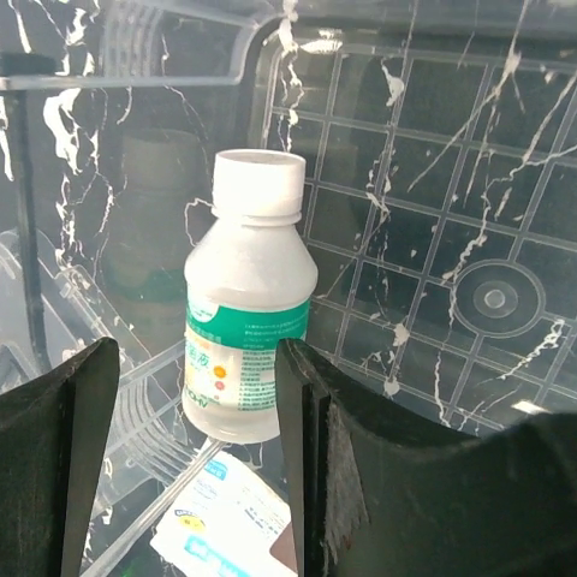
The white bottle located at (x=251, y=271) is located 30 mm from the end effector's fingertips.
